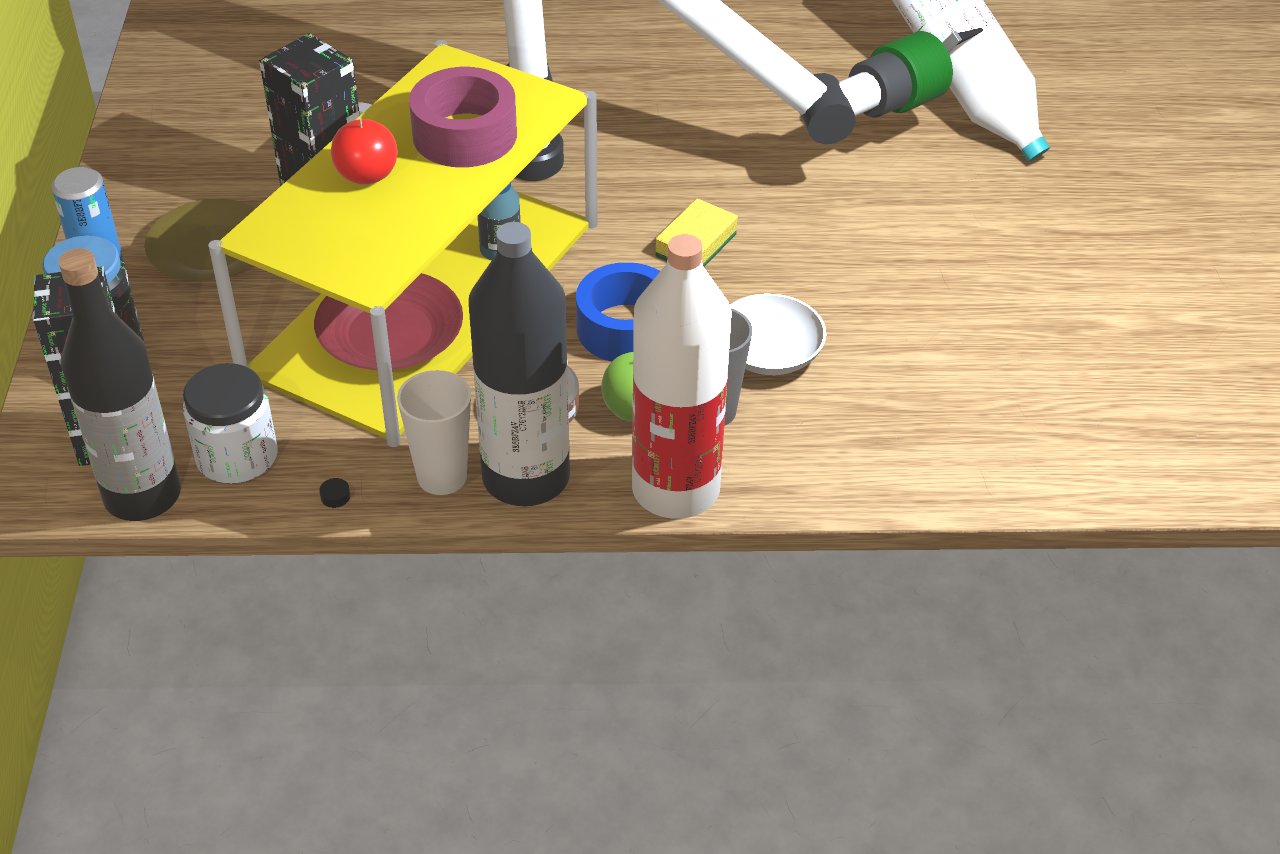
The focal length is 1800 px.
Estimate depth: the bowl @ <781, 333>. Answer: 1.94 m
Guess how far the cup @ <437, 428> is from the lens. Answer: 1.70 m
Point <318, 286> from the bottle @ <520, 373>, distance? Answer: 0.23 m
is the bottle @ <520, 373> behind the sponge @ <701, 225> depth-wise
(yes/no) Answer: no
Is the gap between the camera and point <986, 85> smaller than 1.2 m? (yes/no) Answer: no
